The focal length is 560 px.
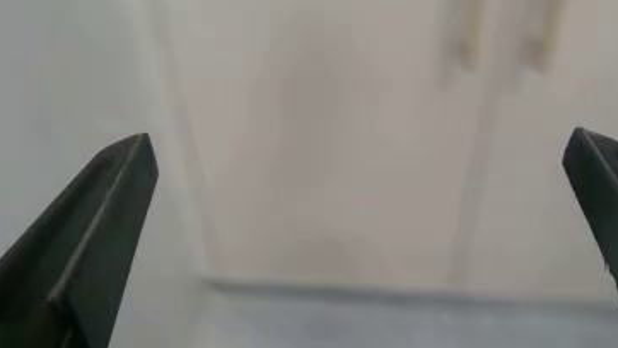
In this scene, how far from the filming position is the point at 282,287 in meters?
1.05

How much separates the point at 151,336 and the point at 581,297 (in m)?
0.68

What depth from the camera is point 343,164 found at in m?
0.76

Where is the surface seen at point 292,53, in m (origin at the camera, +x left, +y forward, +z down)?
(0.020, 0.650, -0.141)

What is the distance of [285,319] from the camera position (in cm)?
100.6

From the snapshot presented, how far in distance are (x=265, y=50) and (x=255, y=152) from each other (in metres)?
0.16

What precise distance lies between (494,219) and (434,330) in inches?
11.08

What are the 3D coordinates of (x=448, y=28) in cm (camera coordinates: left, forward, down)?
(-15.3, 61.0, -16.2)

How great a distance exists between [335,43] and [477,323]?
0.61 meters

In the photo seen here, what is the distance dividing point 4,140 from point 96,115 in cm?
14.3

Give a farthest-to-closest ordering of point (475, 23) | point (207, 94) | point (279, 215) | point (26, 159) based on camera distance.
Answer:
point (279, 215)
point (207, 94)
point (475, 23)
point (26, 159)

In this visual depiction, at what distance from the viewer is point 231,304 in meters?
1.03

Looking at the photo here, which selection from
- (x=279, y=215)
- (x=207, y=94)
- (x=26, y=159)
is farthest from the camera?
(x=279, y=215)

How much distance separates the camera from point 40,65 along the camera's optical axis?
489 millimetres

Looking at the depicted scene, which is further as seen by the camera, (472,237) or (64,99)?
(472,237)

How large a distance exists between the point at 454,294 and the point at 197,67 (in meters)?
0.56

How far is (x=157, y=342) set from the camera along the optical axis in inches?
31.31

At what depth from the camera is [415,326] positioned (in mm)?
989

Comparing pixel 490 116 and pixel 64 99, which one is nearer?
pixel 64 99

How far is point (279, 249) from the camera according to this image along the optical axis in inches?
34.63

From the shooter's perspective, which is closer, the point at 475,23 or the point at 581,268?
the point at 475,23

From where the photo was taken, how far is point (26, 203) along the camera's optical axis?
481 millimetres

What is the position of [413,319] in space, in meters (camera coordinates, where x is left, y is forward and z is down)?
(-0.189, 1.000, 0.262)
